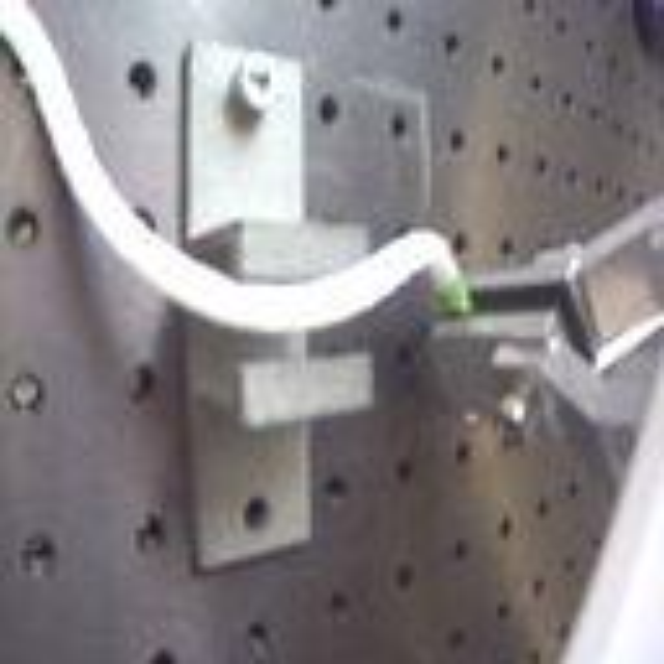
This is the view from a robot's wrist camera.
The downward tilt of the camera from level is 54°.
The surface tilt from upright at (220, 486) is 89°.
